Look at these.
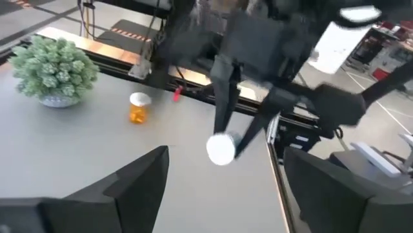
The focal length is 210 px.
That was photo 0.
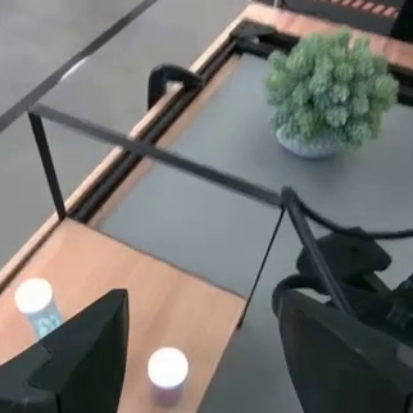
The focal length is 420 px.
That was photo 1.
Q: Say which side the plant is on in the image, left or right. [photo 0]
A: left
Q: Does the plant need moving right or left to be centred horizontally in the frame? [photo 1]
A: left
